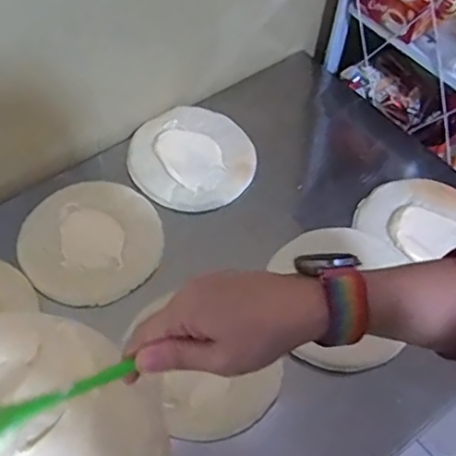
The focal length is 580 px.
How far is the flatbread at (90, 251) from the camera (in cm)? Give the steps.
Edge pixels: (16, 244), (164, 244)
Actual size ~ 21.1 cm
Size in pixels = 164 - 16 = 148 px
Distance from the camera = focal length * actual size / size in pixels = 580 * 21.1 / 148 = 82.7 cm
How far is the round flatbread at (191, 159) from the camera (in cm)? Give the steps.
Edge pixels: (126, 159), (257, 159)
Actual size ~ 20.3 cm
Size in pixels = 257 - 126 = 131 px
Distance from the camera = focal length * actual size / size in pixels = 580 * 20.3 / 131 = 89.9 cm
